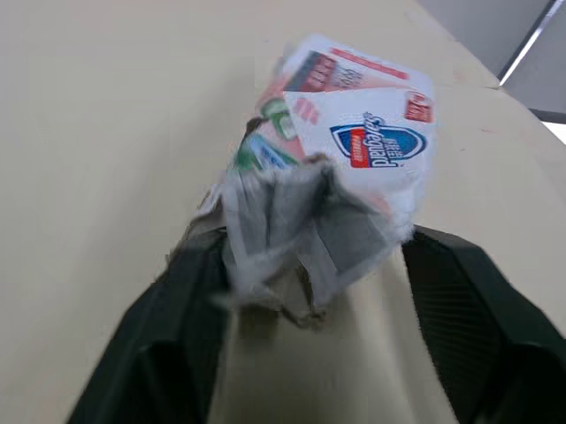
distance from the spot at pixel (335,285) to the spot at pixel (414,313)? I need it in centimetres. A rough figure will do. Reply in plain English. Answer: The distance from the spot at pixel (335,285) to the spot at pixel (414,313) is 4 cm.
hey which is further back, the spot at pixel (220,291) or the spot at pixel (105,229)
Reply in plain English. Answer: Of the pair the spot at pixel (220,291) and the spot at pixel (105,229), the one farther out is the spot at pixel (105,229).
When you look at this photo, can you tell me which of the two, the spot at pixel (414,313) or the spot at pixel (191,254), is positioned farther away from the camera that took it? Reply in plain English. Answer: Seen from the camera, of the spot at pixel (414,313) and the spot at pixel (191,254) the further one is the spot at pixel (414,313).
Camera-to-spot at pixel (335,285) range? I need it in centimetres. A rough figure will do. Reply in plain English. Answer: Looking through the camera, the spot at pixel (335,285) is about 9 cm away.
Along the viewing direction, how far away is the spot at pixel (83,277)? I need it in centimetres. A rough figure will do. Reply in plain English. Answer: The spot at pixel (83,277) appears at a camera distance of 10 cm.
